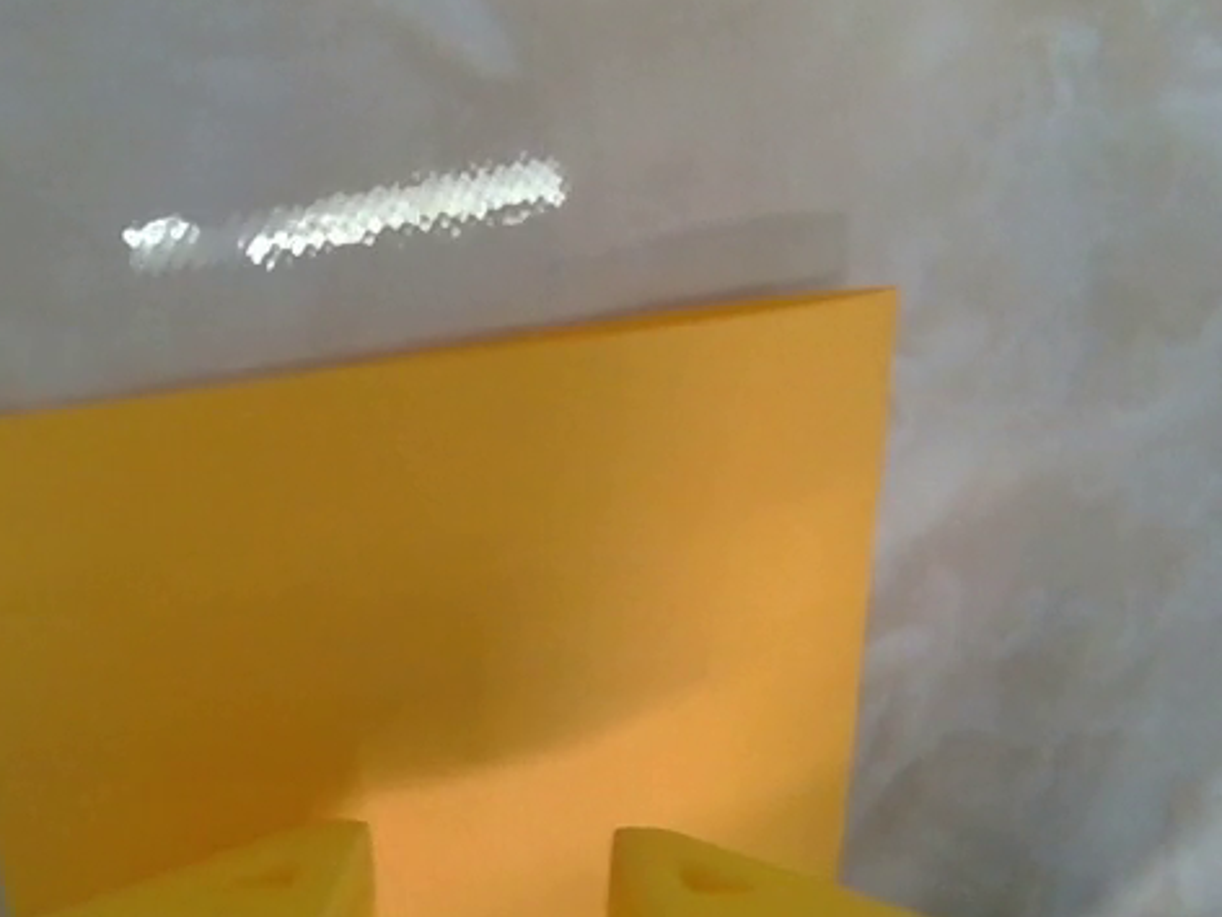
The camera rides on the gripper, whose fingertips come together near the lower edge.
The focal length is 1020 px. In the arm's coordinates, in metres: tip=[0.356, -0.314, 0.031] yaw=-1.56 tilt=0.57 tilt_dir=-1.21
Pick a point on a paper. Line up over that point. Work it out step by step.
Paper: pixel (498, 602)
Spot straight below the gripper: (430, 807)
Error right in the picture ≈ 0.007 m
Error up in the picture ≈ 0.021 m
Picture right, in the arm's axes = (cos(yaw), sin(yaw)) = (cos(-1.56), sin(-1.56)) = (0.011, -1.000)
Picture up, in the arm's axes = (-sin(yaw), cos(yaw)) = (1.000, 0.011)
Move = error right · picture right + error up · picture up = 0.007 · (0.011, -1.000) + 0.021 · (1.000, 0.011) = (0.021, -0.007) m
Goal = tip + move = (0.356, -0.314) + (0.021, -0.007) = (0.377, -0.321) m
Length of the move = √(0.021² + (-0.007)²) = 0.022 m
Lined up before moving (within 0.02 m)? 0.022 ≥ 0.02, so no
